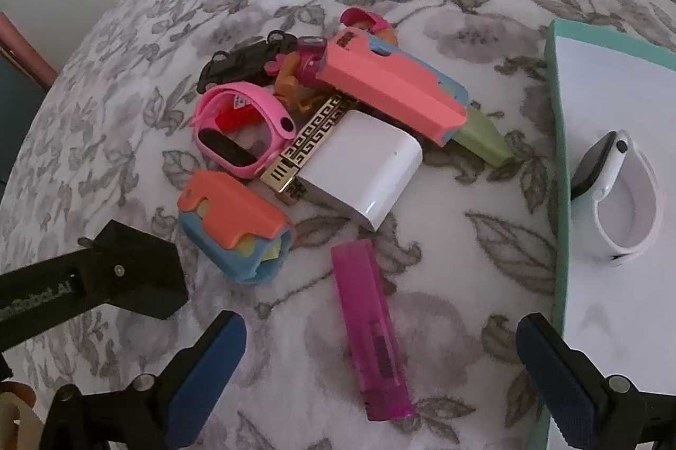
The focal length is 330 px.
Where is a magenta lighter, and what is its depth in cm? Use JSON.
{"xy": [373, 345], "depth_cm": 12.9}
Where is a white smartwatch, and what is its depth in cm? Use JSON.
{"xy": [617, 199], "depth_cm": 13.4}
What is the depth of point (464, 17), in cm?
19.2
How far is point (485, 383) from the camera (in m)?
0.123
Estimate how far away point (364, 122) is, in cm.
14.5
